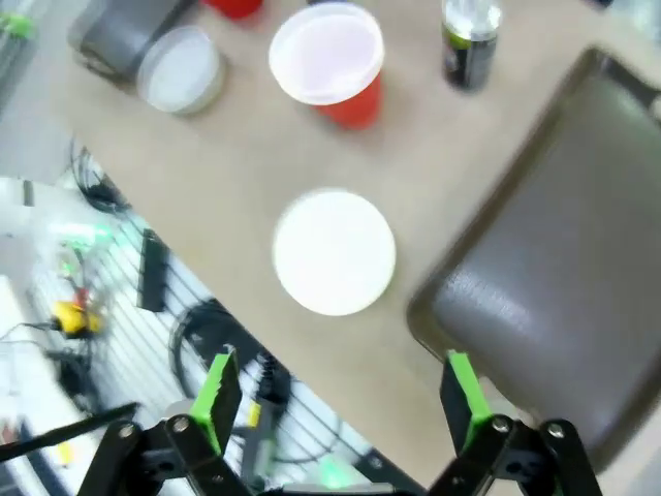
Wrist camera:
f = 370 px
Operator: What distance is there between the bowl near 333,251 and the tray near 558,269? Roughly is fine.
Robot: 23 cm
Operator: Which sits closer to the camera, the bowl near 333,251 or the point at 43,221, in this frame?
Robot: the bowl near 333,251
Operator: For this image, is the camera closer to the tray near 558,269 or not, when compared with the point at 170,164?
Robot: yes
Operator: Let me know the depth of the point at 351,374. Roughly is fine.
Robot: 39 cm
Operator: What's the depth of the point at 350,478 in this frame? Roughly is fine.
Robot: 51 cm
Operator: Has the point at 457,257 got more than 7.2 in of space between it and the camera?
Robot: yes
